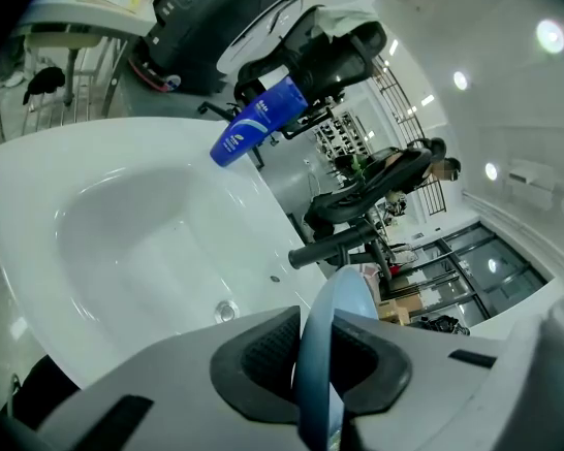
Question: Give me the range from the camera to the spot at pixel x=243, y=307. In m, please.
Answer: 0.306 metres

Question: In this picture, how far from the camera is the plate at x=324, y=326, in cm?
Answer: 8.3 centimetres

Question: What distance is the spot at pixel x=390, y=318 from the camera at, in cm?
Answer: 241.5 centimetres

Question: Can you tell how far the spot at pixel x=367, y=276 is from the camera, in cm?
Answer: 73.6 centimetres

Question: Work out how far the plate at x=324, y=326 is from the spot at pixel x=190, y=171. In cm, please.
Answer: 26.9 centimetres

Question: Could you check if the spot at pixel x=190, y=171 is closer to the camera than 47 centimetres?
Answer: Yes

